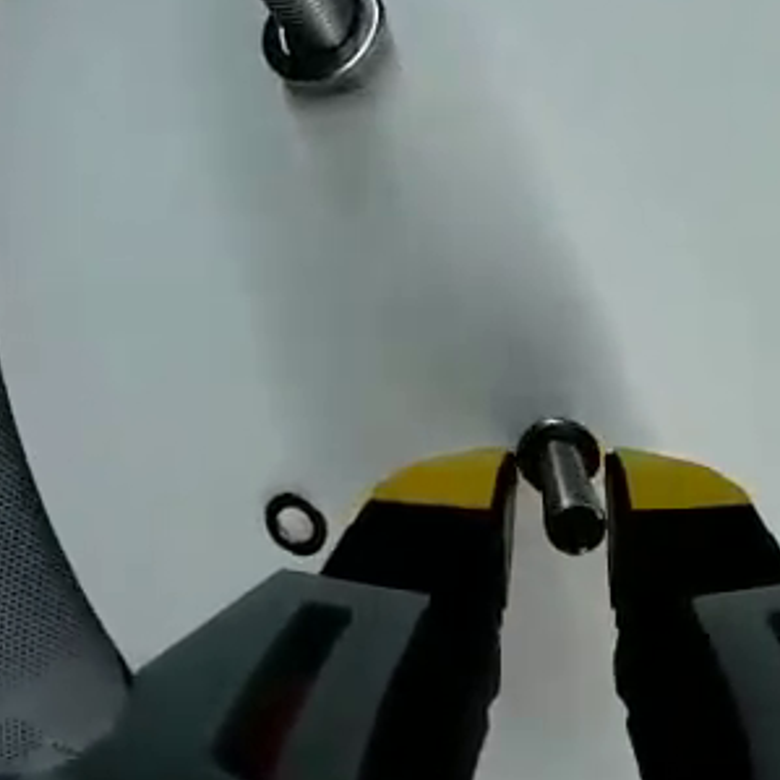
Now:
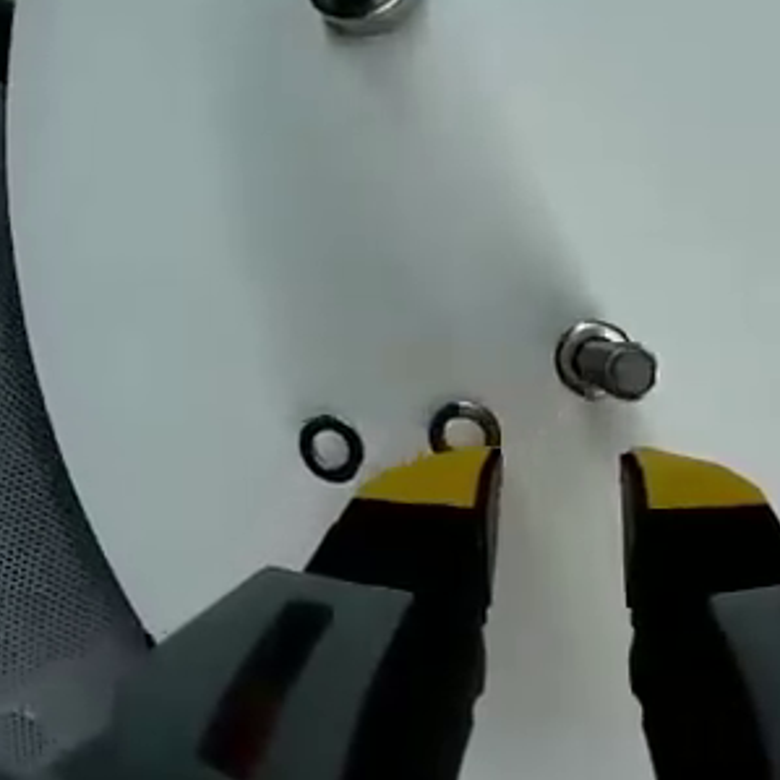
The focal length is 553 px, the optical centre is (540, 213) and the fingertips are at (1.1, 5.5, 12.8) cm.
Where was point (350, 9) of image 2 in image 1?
[309, 70]
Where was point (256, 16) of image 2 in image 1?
[222, 59]
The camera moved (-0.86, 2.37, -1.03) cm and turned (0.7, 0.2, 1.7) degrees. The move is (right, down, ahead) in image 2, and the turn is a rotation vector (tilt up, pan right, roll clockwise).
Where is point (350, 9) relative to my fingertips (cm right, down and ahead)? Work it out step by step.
Same point in image 1: (309, 70)
Lens distortion: too large to triangulate
Estimated depth ≈ 14.8 cm
Right of the camera ≈ -5.6 cm
Down from the camera ≈ -6.0 cm
From the fingertips = (right, down, depth) − fingertips = (-5.6, -6.0, 14.8) − (1.1, 5.5, 12.8) = (-6.7, -11.5, 2.0) cm
Would the fingertips close on that exact spot? no
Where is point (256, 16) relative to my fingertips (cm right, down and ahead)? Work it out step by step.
Same point in image 1: (222, 59)
Lens distortion: too large to triangulate
Estimated depth ≈ 16.5 cm
Right of the camera ≈ -9.9 cm
Down from the camera ≈ -6.8 cm
From the fingertips = (right, down, depth) − fingertips = (-9.9, -6.8, 16.5) − (1.1, 5.5, 12.8) = (-11.0, -12.3, 3.7) cm
Would the fingertips close on that exact spot? no
